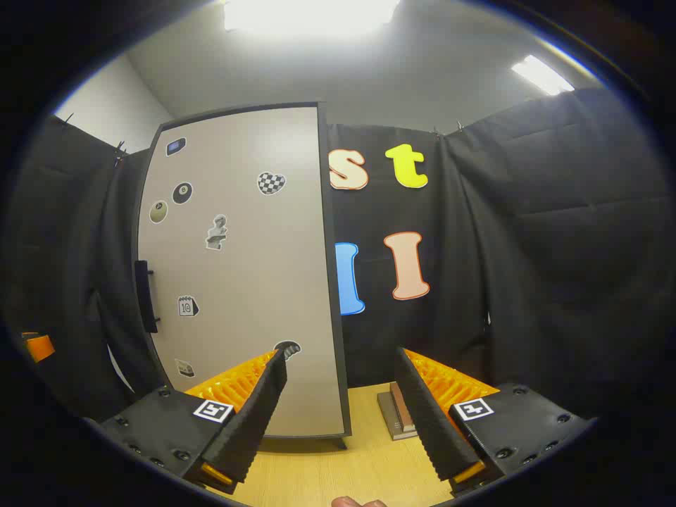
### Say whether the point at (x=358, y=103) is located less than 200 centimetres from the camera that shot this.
Yes.

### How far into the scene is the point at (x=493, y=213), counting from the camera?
About 65.0 centimetres.

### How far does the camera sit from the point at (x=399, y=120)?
About 102.8 centimetres.

